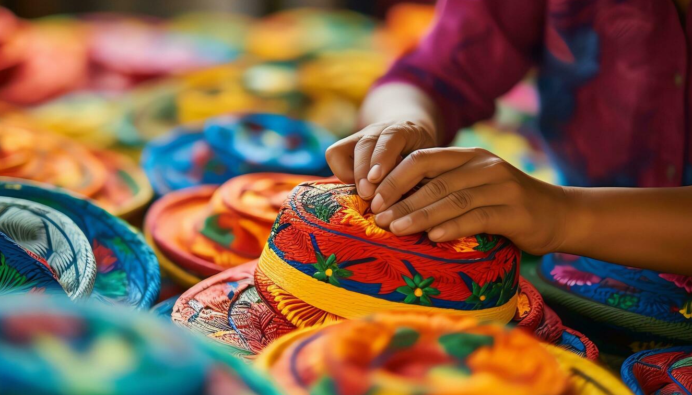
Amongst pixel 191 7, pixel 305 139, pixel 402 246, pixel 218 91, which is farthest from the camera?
pixel 191 7

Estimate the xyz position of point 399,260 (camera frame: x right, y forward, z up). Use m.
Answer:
(0.06, 0.83, -0.07)

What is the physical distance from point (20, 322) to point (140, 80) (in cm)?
173

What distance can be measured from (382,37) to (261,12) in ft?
7.85

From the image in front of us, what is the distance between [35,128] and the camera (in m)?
1.56

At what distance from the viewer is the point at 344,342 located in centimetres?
59

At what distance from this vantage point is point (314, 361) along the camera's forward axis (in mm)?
593

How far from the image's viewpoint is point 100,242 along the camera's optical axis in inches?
41.6

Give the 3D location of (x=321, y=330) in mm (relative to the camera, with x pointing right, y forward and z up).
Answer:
(-22, 672, -121)

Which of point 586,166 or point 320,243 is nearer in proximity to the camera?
point 320,243

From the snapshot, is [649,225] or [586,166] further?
[586,166]

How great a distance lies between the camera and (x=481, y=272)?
2.78 feet

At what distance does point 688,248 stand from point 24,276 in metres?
0.79

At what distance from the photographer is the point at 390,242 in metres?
0.84

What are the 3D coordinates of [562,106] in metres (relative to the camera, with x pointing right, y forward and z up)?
(0.36, 1.26, 0.15)

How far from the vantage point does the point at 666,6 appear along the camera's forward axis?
1093mm

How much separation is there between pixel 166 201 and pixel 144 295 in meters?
0.33

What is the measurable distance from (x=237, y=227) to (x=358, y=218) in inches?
12.8

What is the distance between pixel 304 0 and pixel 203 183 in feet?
9.99

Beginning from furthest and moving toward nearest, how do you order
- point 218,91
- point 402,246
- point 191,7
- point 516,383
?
1. point 191,7
2. point 218,91
3. point 402,246
4. point 516,383

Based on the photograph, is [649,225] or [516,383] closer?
[516,383]

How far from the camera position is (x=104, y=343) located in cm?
47

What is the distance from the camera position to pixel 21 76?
202cm
